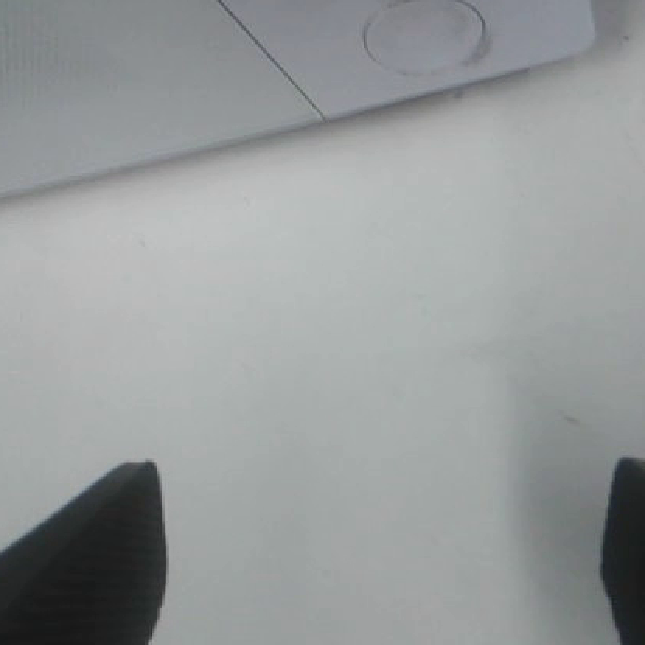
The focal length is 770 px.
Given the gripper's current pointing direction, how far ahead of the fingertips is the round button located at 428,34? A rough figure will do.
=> about 6 in
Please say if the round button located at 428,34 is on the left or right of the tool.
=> right
